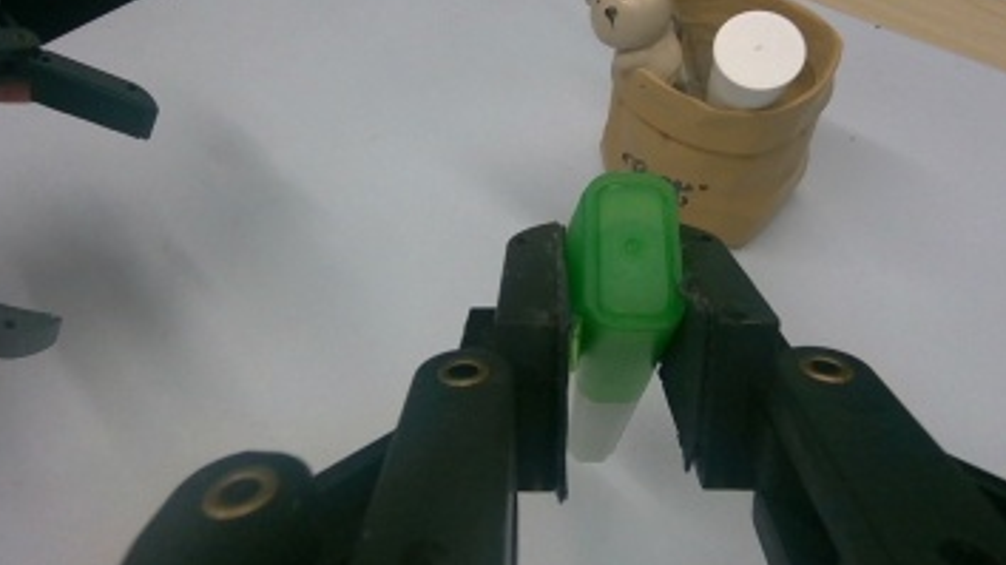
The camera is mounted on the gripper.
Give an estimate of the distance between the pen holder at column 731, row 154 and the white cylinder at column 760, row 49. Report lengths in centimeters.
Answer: 3.8 cm
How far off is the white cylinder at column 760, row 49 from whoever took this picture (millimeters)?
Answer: The depth is 184 mm.
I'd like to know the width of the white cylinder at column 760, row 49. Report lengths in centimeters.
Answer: Close to 2.6 cm.
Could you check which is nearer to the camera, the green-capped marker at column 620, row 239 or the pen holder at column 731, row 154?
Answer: Looks like the green-capped marker.
